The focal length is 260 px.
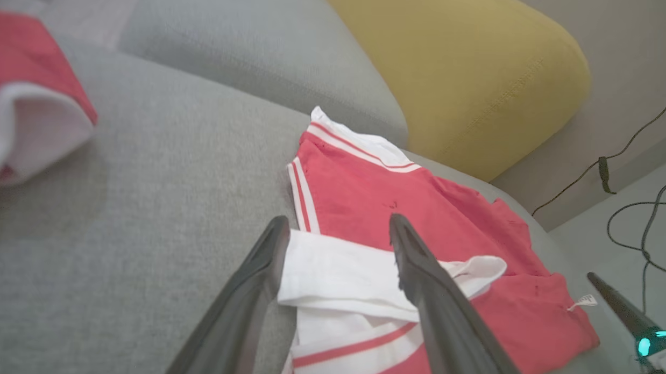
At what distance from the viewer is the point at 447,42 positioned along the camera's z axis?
25.98 inches

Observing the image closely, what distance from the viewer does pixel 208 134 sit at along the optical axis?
0.194 meters

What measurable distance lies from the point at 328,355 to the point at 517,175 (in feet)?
2.776

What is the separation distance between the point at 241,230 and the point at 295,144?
11.5 centimetres

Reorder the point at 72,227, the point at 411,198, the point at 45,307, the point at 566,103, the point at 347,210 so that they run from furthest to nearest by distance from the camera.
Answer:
the point at 566,103 > the point at 411,198 > the point at 347,210 > the point at 72,227 > the point at 45,307

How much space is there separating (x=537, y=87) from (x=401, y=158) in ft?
1.438

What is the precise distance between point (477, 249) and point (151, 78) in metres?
0.325

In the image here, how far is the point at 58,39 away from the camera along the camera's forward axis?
184 mm

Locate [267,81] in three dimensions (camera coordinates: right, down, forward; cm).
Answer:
(-10.3, -16.6, 42.4)

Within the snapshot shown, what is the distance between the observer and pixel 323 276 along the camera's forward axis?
0.144 m

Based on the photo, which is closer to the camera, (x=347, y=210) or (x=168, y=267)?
(x=168, y=267)

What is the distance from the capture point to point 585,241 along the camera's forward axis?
0.801 m

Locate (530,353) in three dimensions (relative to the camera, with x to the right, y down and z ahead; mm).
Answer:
(152, 129, 188)

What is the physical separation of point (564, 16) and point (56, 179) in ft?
3.666

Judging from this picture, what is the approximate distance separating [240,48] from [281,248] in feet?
1.309

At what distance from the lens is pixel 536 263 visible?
301 mm

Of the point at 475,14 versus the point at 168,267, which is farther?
the point at 475,14

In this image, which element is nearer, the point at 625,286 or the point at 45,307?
the point at 45,307

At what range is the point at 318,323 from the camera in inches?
5.01

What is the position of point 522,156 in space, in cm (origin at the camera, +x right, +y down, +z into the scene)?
(53.1, -8.6, 72.6)

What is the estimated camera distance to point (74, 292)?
3.76 inches

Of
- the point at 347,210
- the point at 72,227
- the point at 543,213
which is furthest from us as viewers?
the point at 543,213

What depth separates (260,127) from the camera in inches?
9.39
